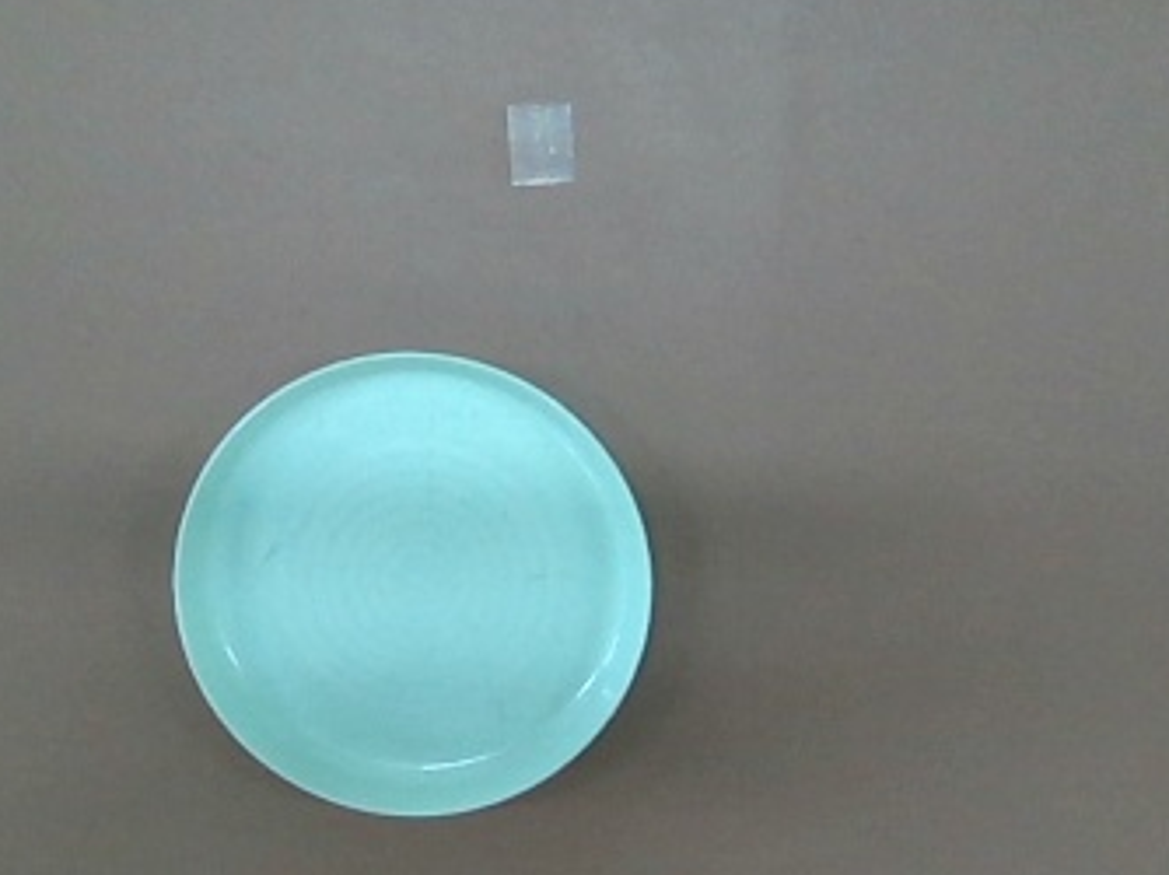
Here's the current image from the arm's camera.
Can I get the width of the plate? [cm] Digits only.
18.3
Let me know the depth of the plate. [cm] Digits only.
53.6
